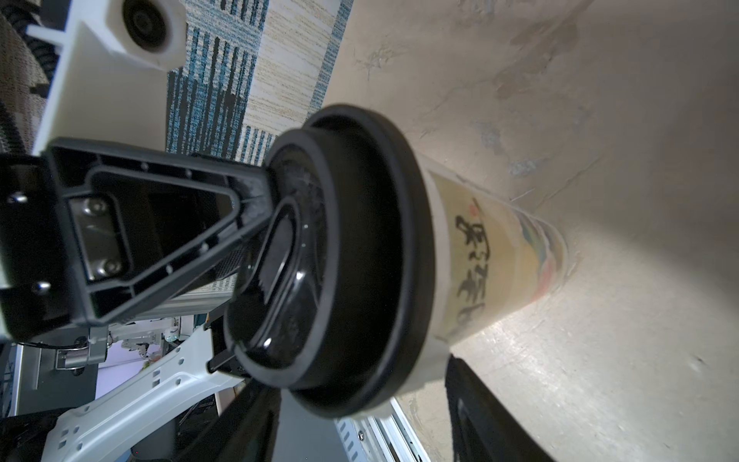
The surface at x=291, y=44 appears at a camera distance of 461 mm.
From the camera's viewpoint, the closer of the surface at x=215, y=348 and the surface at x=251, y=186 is the surface at x=251, y=186.
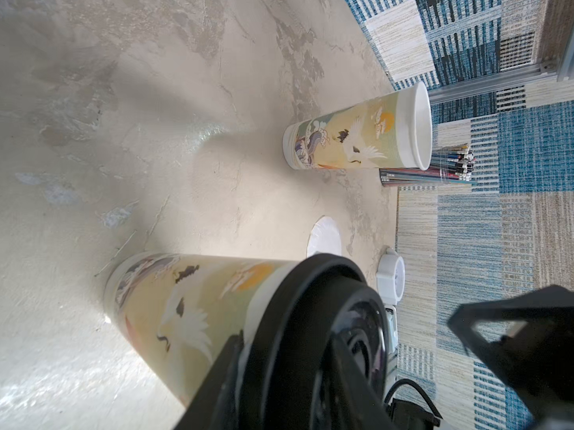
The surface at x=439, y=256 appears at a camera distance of 753 mm.
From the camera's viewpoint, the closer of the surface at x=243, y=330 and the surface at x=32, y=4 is the surface at x=243, y=330.
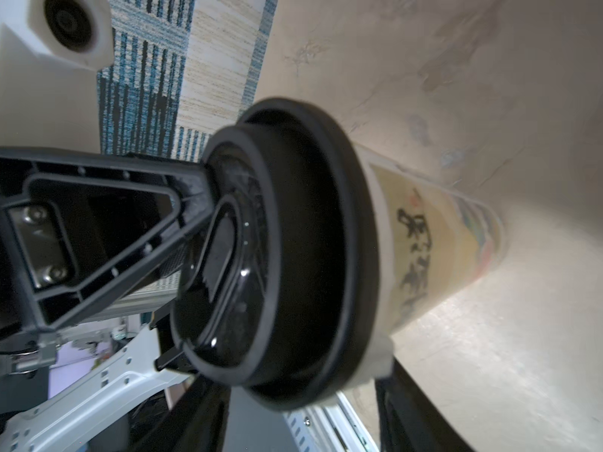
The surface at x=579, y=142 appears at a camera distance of 147 mm.
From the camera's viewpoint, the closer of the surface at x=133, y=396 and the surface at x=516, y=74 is the surface at x=516, y=74.
